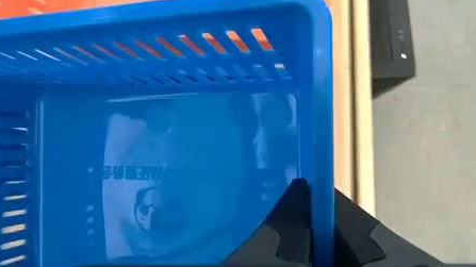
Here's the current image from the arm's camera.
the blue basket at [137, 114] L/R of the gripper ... left
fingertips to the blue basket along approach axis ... 0.067 m
